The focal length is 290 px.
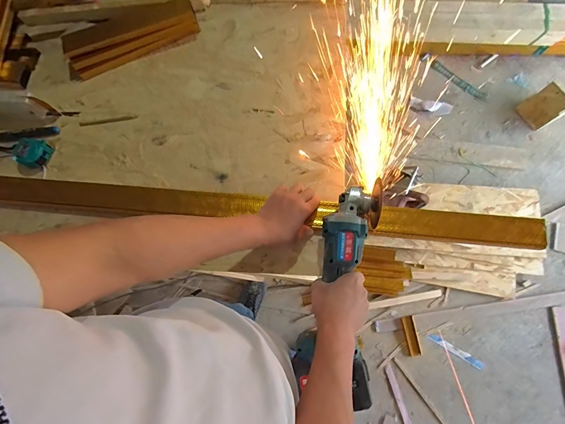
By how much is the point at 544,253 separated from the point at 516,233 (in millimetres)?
1021

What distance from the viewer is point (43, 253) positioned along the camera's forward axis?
0.256 m

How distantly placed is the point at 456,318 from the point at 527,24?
1405mm

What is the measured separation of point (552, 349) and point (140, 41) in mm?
1834

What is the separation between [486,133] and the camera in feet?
4.760

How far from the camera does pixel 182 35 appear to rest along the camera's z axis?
69.1 cm

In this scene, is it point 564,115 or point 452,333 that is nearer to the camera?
point 452,333

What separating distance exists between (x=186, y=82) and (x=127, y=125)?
16.3cm

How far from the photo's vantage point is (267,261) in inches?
22.00

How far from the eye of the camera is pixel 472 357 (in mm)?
1235

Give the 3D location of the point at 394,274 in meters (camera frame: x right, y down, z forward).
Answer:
(0.482, 0.271, 1.263)

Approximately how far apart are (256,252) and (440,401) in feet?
3.792

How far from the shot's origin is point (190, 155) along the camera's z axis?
2.038 feet

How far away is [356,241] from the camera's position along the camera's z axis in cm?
46.9

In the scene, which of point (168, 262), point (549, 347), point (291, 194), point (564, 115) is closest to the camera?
point (168, 262)

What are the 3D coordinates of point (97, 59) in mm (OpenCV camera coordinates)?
(-426, -353, 676)

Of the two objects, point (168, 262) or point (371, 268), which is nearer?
point (168, 262)

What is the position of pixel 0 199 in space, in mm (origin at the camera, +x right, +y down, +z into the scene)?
(-609, -27, 632)

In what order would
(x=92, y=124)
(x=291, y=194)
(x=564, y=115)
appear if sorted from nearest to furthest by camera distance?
(x=291, y=194) → (x=92, y=124) → (x=564, y=115)

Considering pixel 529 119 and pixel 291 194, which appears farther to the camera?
pixel 529 119

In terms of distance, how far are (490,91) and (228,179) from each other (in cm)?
160.2

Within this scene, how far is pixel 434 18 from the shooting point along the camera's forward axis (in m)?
1.377

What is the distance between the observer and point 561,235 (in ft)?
4.335
